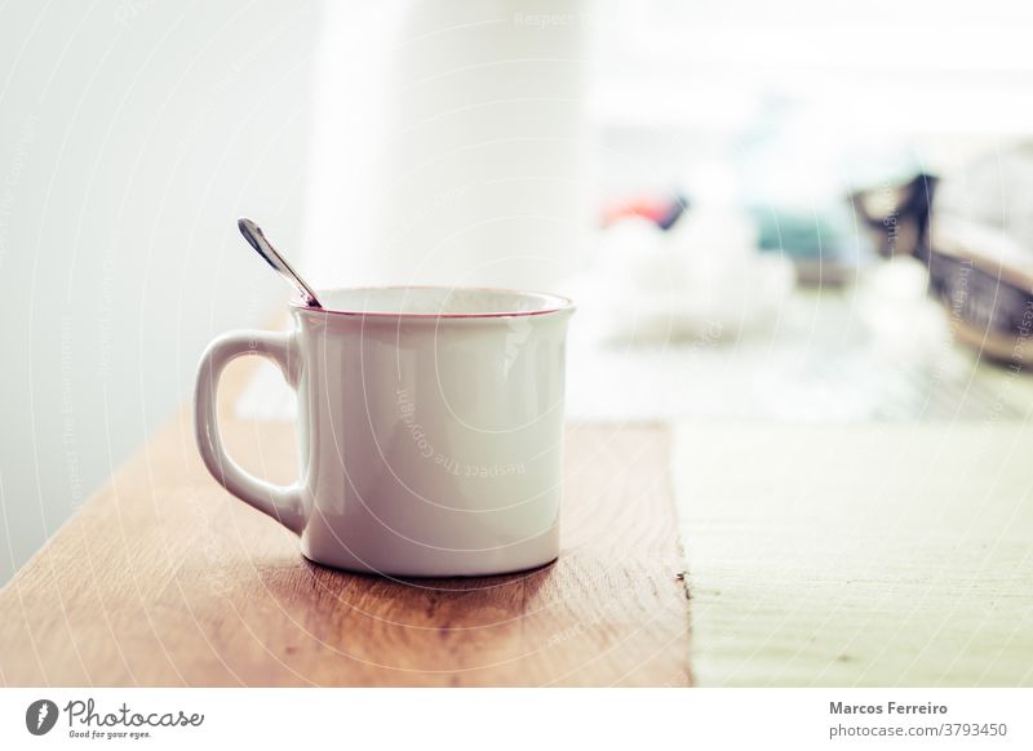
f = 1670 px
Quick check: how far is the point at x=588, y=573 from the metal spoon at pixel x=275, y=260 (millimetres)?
Approx. 138 millimetres
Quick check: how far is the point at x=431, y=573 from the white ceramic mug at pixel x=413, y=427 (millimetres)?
Approx. 46 millimetres
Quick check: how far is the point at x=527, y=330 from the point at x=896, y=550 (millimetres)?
Approx. 145 millimetres
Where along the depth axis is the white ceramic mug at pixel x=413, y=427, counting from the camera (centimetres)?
Approx. 50.4 centimetres
